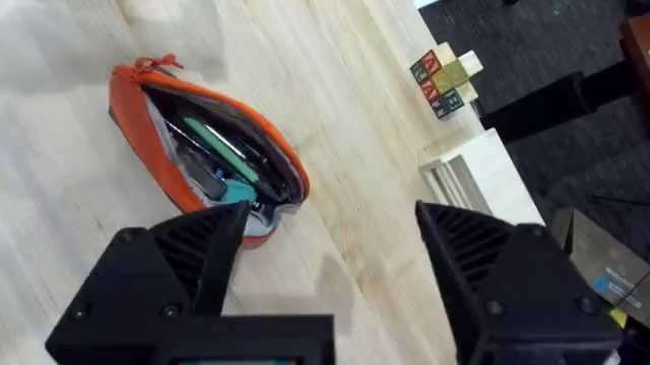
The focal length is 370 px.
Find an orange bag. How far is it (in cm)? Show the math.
Position in the image: (238, 125)
Edge pixels: (121, 65), (279, 218)
Span in the image = √((279 − 121)² + (218 − 65)²) = 220 px
True span ≈ 21.3 cm
Distance = focal length × true span ÷ span in the image = 370 × 21.3 ÷ 220 = 35.8 cm
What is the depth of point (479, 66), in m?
0.493
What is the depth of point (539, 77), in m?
2.099
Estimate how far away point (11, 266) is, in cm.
34.8
